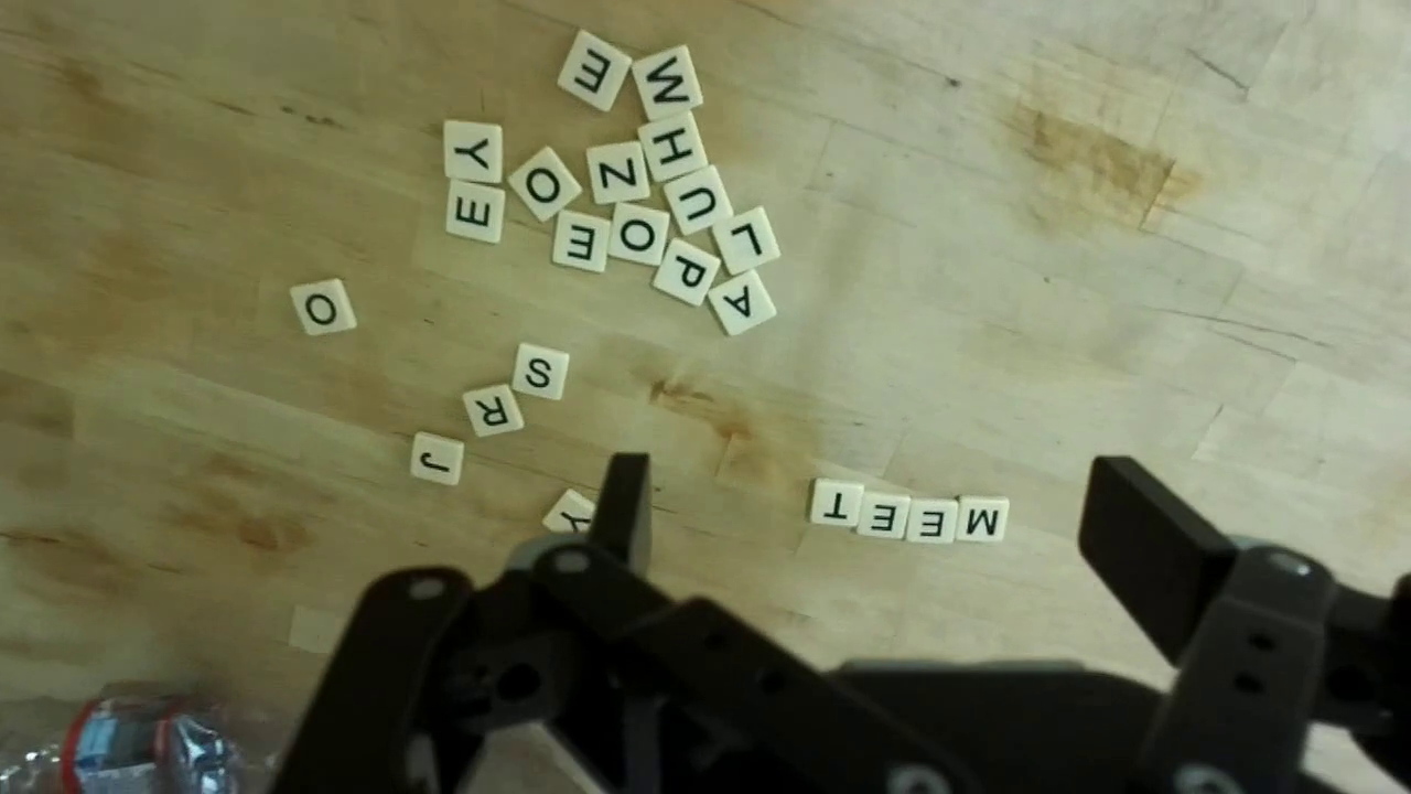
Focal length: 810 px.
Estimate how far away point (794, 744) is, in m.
0.074
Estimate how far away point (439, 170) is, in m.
0.274
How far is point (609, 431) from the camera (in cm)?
30.9
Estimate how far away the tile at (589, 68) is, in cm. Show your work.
True size ≈ 1.9 cm
Endpoints: (567, 57), (622, 85)
Size in the image = √((622 − 567)² + (85 − 57)²) = 62 px
Depth = focal length × true size ÷ size in the image = 810 × 1.9 ÷ 62 = 24.8 cm
